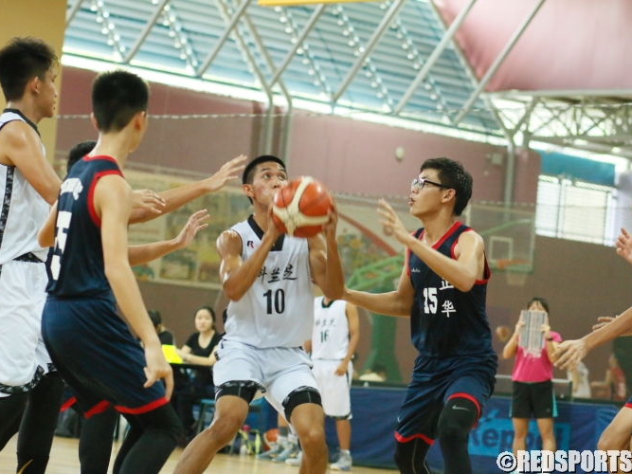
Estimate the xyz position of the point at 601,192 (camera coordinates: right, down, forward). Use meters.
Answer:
(3.73, -0.58, 23.41)

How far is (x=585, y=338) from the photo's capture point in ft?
32.0

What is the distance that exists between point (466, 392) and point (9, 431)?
7.38ft

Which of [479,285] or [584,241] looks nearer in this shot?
[479,285]

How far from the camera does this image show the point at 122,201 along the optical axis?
6696 millimetres

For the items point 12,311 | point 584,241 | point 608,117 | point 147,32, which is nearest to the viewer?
point 12,311

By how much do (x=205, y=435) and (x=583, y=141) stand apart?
1731cm

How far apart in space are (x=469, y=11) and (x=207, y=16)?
4.78 metres

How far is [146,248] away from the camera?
908 cm

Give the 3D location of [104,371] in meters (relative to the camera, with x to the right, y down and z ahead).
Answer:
(-0.81, 0.51, 6.82)

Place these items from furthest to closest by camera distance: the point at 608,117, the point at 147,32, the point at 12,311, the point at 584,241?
the point at 147,32 → the point at 608,117 → the point at 584,241 → the point at 12,311

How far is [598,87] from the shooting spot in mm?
29760

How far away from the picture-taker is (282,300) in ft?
31.5

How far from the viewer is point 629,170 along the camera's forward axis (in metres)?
24.0

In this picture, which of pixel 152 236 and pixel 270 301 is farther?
pixel 152 236

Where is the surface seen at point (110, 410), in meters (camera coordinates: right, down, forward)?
(-0.85, 0.72, 7.42)

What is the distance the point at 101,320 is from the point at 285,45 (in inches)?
1020

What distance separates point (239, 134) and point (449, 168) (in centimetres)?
1210

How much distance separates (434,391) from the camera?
9246mm

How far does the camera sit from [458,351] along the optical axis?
9.28 meters

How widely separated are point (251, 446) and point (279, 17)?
13.2m

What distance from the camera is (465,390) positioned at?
889 cm
